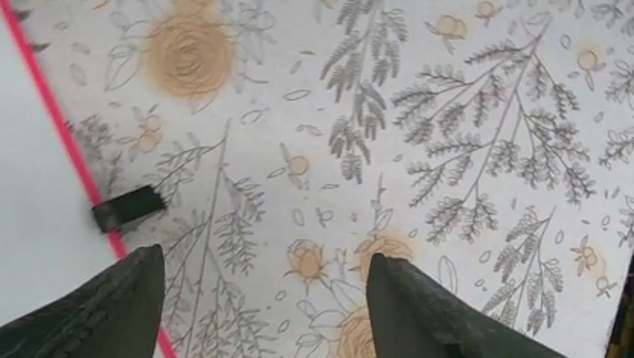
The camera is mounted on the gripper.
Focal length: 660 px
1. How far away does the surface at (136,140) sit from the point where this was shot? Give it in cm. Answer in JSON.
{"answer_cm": 32.5}
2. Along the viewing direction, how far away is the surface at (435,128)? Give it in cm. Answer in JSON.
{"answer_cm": 32.6}
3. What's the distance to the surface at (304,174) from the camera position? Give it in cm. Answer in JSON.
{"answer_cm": 32.6}
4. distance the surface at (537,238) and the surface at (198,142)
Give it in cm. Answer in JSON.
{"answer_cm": 17.3}
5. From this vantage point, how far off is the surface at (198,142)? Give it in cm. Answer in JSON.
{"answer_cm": 32.5}
